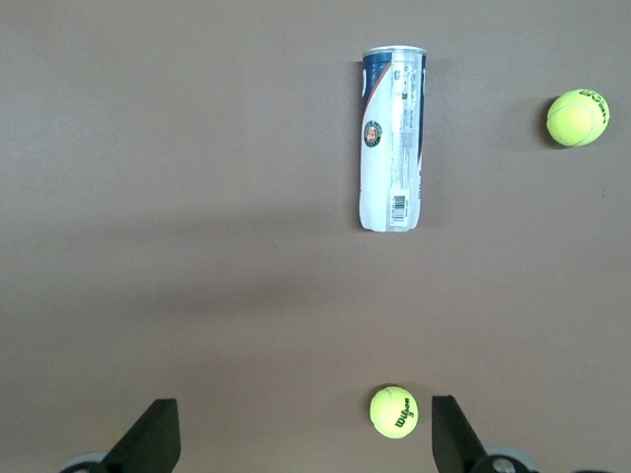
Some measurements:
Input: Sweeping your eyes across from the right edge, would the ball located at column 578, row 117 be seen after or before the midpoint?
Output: before
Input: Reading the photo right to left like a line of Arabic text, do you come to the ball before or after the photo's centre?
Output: before
